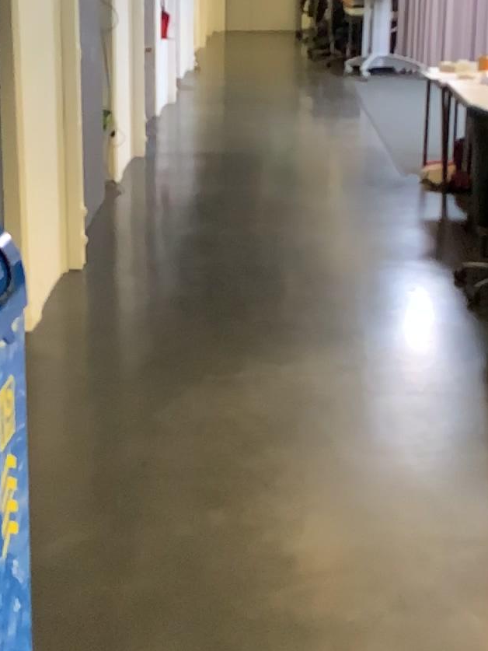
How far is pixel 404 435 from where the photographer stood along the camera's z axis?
4.15 metres

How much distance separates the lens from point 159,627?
3019 mm

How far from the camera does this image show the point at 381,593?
3182 mm

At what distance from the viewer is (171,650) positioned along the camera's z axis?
2.92m

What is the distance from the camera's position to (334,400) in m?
4.45

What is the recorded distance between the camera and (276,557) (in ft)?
11.0
